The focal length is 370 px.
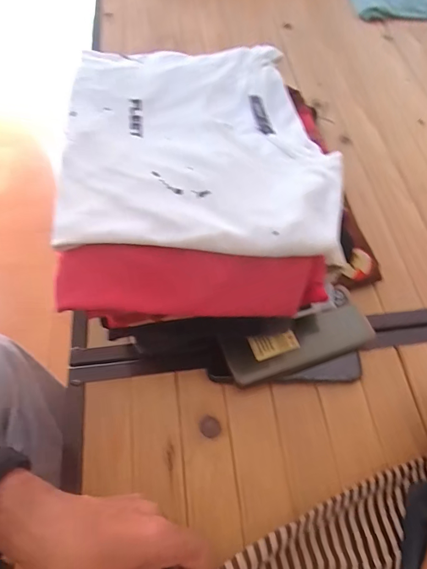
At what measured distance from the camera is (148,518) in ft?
0.87

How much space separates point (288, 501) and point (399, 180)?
17.96 inches

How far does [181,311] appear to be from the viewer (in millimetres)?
297

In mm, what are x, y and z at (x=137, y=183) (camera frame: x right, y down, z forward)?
(-65, -86, 310)

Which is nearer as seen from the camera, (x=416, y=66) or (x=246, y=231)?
(x=246, y=231)

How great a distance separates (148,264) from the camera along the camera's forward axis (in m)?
0.29

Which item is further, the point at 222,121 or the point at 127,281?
the point at 222,121

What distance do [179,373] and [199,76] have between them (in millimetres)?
345

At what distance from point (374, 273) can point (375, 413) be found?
163 millimetres

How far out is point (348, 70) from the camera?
67.5 cm

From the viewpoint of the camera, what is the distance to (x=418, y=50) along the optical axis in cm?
69.5

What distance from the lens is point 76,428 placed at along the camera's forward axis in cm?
46.1

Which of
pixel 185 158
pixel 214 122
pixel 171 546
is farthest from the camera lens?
pixel 214 122

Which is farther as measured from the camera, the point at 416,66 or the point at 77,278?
the point at 416,66

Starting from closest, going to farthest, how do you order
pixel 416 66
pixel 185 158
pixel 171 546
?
pixel 171 546, pixel 185 158, pixel 416 66

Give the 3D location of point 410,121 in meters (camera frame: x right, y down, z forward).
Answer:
(0.325, -0.269, 0.603)

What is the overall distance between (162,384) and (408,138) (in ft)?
1.76

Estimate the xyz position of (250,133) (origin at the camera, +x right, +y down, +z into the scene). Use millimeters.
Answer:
(37, -150, 363)

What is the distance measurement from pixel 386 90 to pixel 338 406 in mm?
570

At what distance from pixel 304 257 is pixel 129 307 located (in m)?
0.14

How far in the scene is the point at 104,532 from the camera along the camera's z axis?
0.810 feet

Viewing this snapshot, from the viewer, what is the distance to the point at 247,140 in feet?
1.17

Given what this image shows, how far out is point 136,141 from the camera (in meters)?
0.35
